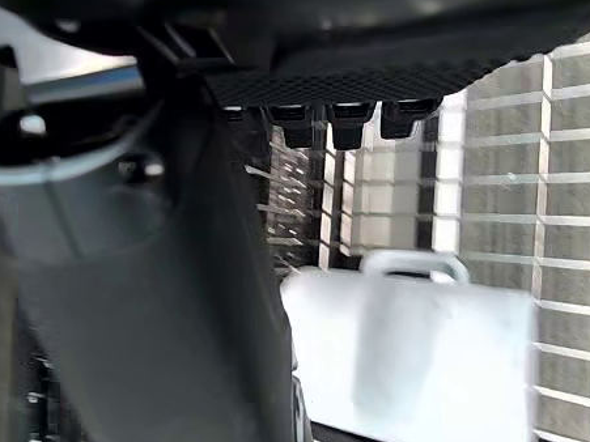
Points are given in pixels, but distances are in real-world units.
the spot at pixel column 121, row 3–the spot at pixel column 251, row 93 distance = 33 mm
the spot at pixel column 168, row 441–the spot at pixel column 560, row 9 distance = 79 mm
the spot at pixel column 438, row 382–the spot at pixel column 357, row 424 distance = 49 mm
the spot at pixel column 168, row 441 depth value = 60 mm
further back: the spot at pixel column 560, row 9 or the spot at pixel column 357, row 424 = The spot at pixel column 357, row 424
the spot at pixel column 251, row 93 camera depth = 78 mm
lens-to-spot at pixel column 438, row 382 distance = 195 mm
